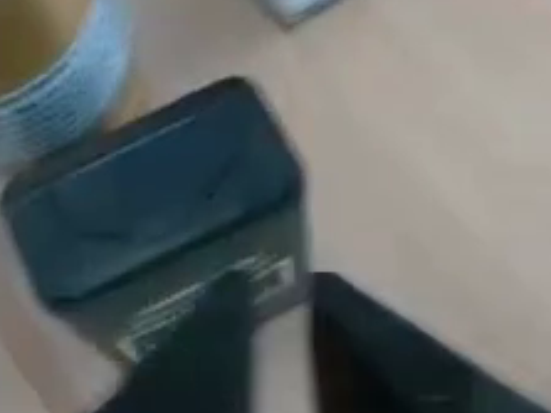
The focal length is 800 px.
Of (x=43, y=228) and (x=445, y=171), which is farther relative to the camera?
(x=445, y=171)

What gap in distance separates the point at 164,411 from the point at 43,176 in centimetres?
9.9

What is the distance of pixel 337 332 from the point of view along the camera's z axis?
89 millimetres

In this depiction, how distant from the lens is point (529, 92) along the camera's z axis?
0.812 feet

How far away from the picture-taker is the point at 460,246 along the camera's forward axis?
23.2 cm

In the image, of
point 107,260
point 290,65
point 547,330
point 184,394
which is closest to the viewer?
point 184,394

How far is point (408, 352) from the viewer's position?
0.267 ft

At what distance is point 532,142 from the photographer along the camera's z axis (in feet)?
0.79

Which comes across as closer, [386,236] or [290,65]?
[386,236]

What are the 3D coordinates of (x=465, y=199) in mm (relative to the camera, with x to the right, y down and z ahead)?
(54, -2, 237)

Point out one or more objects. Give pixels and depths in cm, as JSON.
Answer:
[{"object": "small black tin", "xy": [147, 226], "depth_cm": 15.2}]

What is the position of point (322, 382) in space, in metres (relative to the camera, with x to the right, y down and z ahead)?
(0.005, 0.021, 0.098)

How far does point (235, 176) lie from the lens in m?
0.15

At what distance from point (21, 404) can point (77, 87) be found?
0.23 m

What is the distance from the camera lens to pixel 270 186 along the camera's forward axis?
6.06 inches

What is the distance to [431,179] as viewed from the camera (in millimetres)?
239

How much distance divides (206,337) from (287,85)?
0.18m
